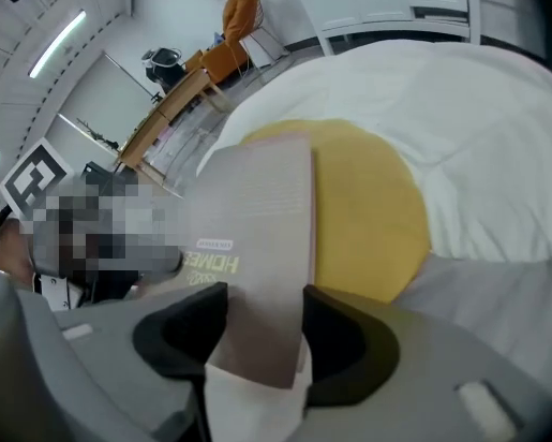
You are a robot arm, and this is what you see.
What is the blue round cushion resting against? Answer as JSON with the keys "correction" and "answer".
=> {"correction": "The round cushion is yellow, not blue.", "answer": "puffy white fabric"}
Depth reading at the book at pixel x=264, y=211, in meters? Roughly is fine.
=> 0.13 meters
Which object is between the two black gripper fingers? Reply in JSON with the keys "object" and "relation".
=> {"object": "flat book-like item with HOME printed on it", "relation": "between the black gripper fingers"}
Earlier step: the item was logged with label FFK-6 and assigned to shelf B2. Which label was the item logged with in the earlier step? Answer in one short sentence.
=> The item was logged with label FFK-6.
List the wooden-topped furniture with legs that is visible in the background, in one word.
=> Desk
